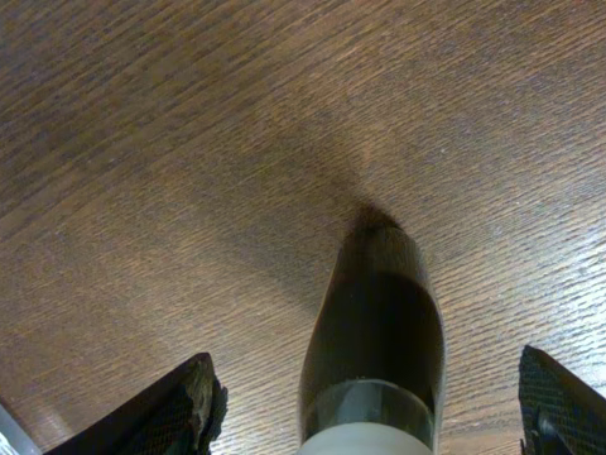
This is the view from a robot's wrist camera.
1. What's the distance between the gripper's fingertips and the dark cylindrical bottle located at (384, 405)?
0.026 m
